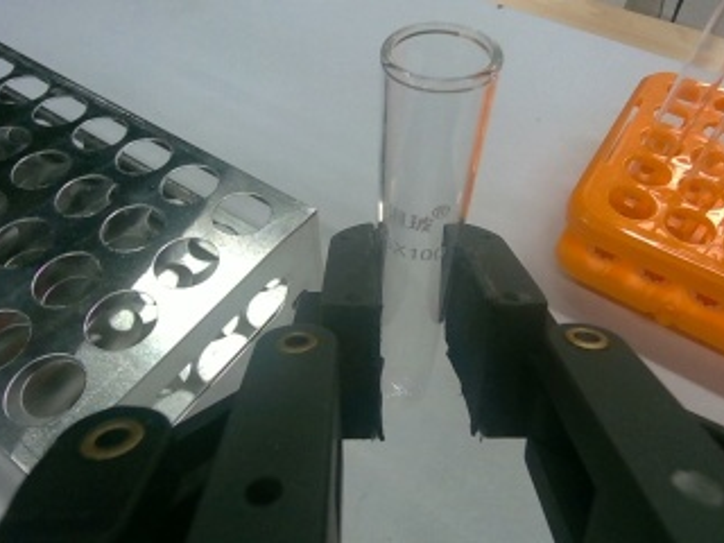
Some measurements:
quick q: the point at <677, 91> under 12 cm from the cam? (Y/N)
N
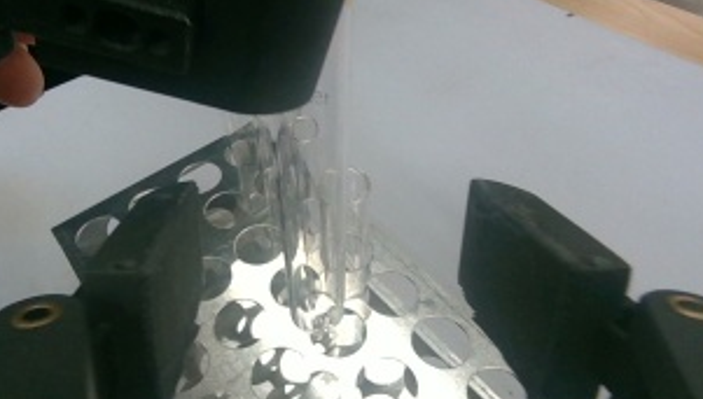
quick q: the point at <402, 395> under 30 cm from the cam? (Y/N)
Y
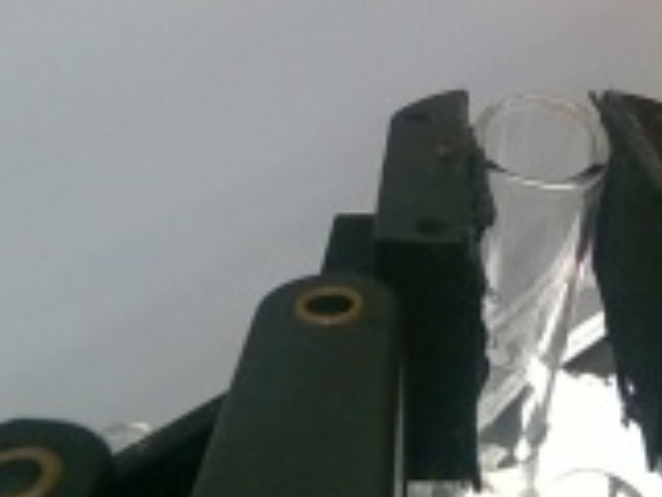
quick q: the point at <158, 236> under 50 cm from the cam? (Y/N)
Y
